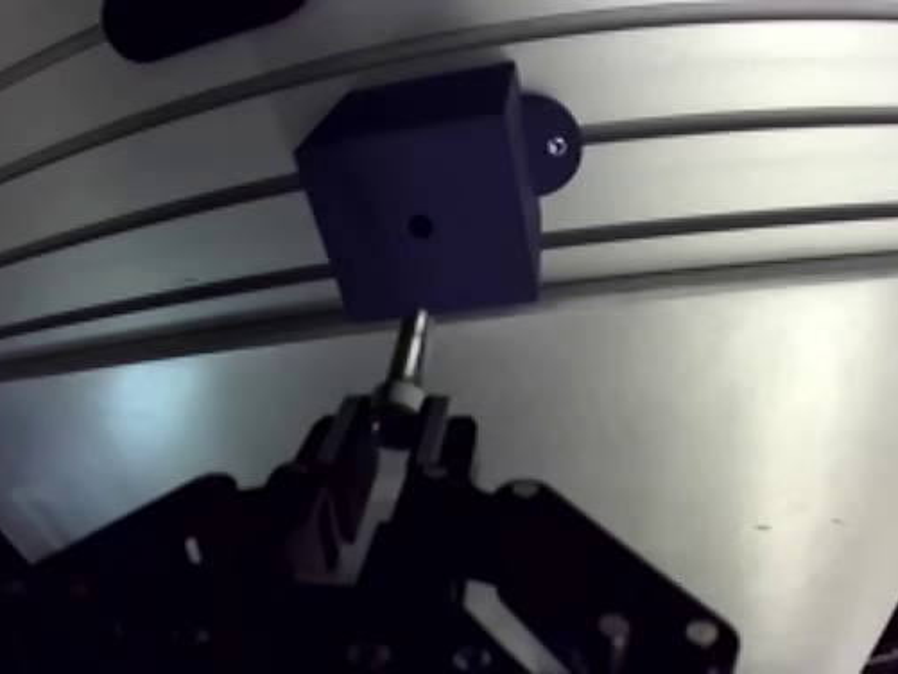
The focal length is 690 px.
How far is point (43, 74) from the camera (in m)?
0.260
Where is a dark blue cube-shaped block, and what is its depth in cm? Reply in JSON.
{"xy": [413, 169], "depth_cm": 22.5}
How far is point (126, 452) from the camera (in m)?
0.411
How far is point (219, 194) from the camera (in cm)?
31.2
